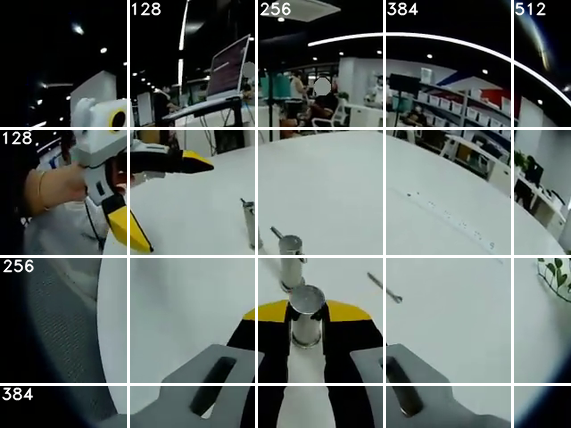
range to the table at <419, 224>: 271 mm.
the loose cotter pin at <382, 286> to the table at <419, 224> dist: 157 mm.
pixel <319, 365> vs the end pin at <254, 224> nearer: Pixel <319, 365>.
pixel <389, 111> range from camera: 3280 mm.
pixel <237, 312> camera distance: 161 mm.
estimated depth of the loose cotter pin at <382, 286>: 184 mm.
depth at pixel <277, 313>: 88 mm.
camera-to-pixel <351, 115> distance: 3072 mm.
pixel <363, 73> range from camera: 4167 mm.
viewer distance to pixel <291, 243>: 149 mm.
